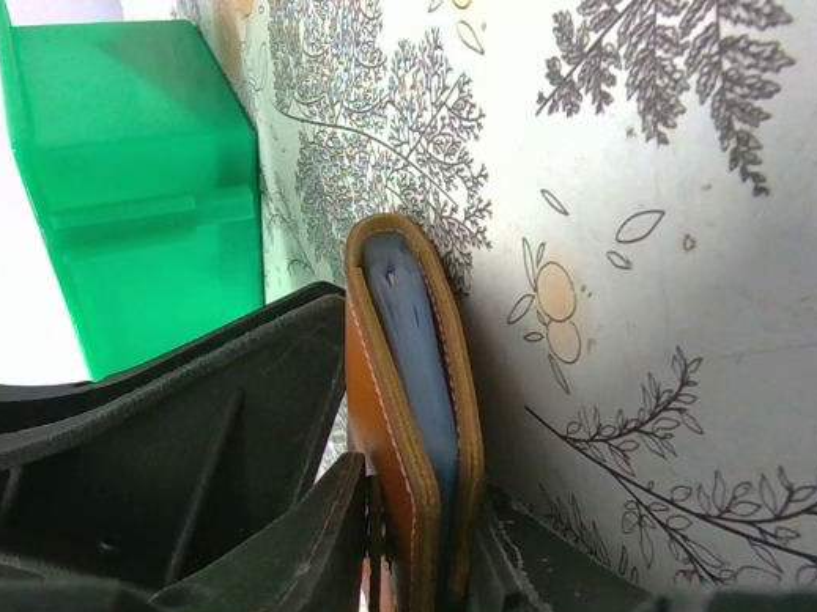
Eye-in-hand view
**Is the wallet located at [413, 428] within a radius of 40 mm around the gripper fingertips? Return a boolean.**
true

